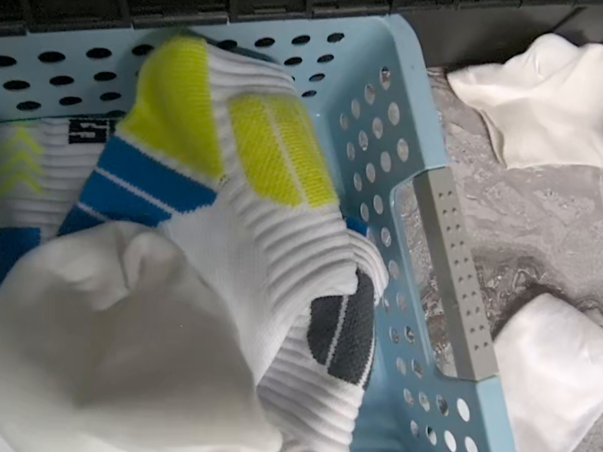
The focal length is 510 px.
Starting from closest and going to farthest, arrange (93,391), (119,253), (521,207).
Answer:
(93,391)
(119,253)
(521,207)

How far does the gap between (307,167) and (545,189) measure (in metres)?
0.200

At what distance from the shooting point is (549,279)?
304mm

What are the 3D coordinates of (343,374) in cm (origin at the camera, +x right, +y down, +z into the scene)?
(1.7, 5.3, 18.9)

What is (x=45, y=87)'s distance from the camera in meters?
0.205

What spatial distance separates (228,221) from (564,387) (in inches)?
8.69

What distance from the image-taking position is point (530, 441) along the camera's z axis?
270 mm

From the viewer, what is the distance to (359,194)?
10.12 inches

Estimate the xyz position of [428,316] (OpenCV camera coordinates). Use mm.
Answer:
(59, 39, 230)

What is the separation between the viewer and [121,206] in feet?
0.612

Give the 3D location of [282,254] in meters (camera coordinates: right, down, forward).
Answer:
(-0.006, 0.010, 0.178)

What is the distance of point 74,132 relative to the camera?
21.8 centimetres

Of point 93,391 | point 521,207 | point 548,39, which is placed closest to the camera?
point 93,391

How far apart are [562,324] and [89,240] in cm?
25.2

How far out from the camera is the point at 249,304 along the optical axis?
7.16 inches

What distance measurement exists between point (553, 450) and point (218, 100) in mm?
254

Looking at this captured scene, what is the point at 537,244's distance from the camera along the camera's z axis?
1.005 ft

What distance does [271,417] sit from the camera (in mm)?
193

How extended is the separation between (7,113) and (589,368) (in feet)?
1.024

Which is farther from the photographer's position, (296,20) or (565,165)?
(565,165)

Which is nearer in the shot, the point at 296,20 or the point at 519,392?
the point at 296,20

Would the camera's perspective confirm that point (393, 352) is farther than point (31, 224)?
Yes

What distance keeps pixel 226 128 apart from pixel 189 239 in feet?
0.125
